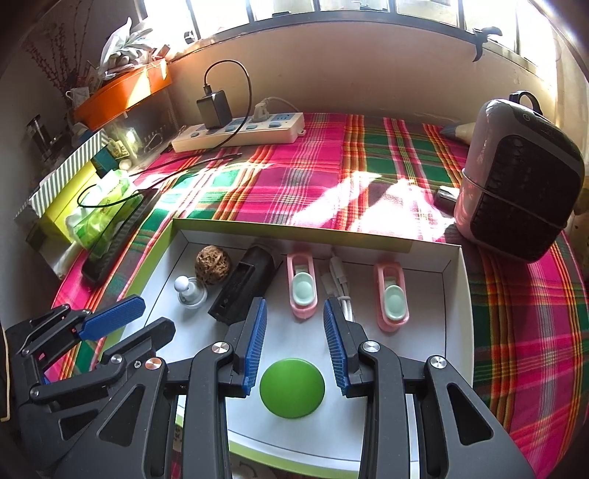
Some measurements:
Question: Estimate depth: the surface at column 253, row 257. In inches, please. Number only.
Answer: 6.4

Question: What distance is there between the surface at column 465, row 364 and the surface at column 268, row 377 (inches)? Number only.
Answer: 4.4

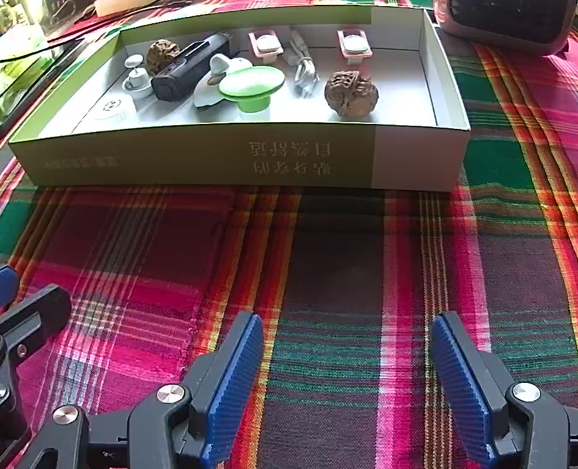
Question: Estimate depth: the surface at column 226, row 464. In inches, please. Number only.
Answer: 4.0

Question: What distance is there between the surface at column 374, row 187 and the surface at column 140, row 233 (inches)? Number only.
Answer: 4.2

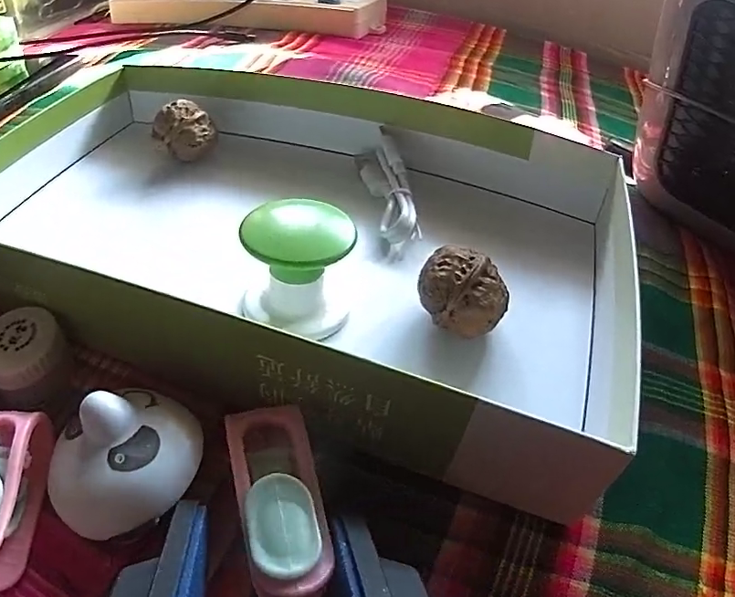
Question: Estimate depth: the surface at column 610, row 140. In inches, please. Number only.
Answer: 12.5

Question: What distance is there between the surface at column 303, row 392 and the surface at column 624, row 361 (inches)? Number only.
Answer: 3.3

